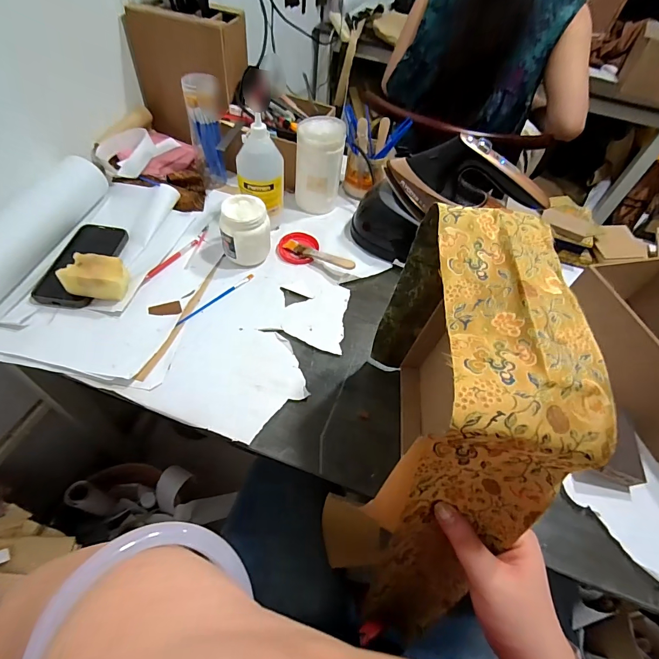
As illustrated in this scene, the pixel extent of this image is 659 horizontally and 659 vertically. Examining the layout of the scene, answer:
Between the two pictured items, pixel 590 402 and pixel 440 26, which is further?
pixel 440 26

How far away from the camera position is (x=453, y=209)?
31.1cm

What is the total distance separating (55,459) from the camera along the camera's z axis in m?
0.846

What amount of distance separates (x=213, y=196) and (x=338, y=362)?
427 mm

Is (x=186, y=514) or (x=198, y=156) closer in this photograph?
(x=198, y=156)

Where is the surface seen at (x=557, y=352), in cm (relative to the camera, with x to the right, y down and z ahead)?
(14.3, 1.4, 23.6)

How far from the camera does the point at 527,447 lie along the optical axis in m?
0.223

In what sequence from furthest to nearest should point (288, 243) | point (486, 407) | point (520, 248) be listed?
point (288, 243) → point (520, 248) → point (486, 407)

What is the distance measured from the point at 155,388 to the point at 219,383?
80 mm

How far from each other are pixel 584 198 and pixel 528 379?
1.916m

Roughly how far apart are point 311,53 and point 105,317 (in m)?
1.441

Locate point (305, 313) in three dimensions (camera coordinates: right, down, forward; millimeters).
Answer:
(-37, -26, 583)

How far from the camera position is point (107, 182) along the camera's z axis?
67.6 centimetres

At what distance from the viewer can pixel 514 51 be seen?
2.994ft

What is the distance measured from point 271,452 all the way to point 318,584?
0.251 meters

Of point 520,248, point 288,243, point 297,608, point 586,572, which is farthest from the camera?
point 288,243

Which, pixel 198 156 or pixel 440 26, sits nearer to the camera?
pixel 198 156

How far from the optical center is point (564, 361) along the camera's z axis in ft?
0.761

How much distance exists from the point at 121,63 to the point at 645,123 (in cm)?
174.1

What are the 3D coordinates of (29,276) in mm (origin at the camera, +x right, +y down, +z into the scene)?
(-449, -79, 562)

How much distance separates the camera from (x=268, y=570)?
541 millimetres

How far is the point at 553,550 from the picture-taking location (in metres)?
0.425

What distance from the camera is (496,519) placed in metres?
0.295
